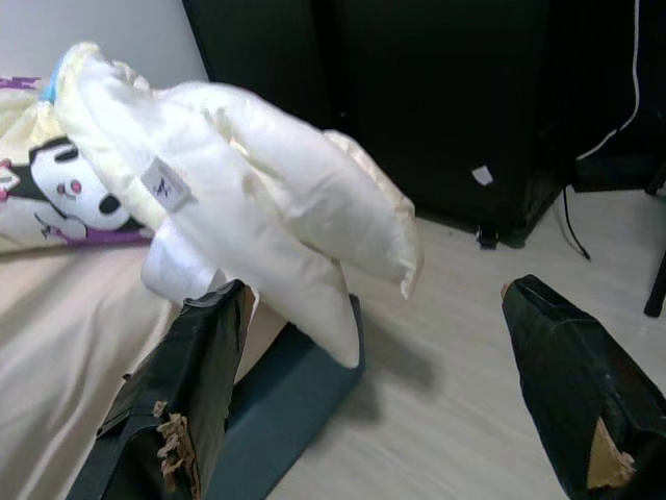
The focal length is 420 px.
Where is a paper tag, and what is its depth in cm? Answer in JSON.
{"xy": [164, 184], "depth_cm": 36.2}
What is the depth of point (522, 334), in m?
0.093
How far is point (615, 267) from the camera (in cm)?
86.1
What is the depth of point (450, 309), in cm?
85.6
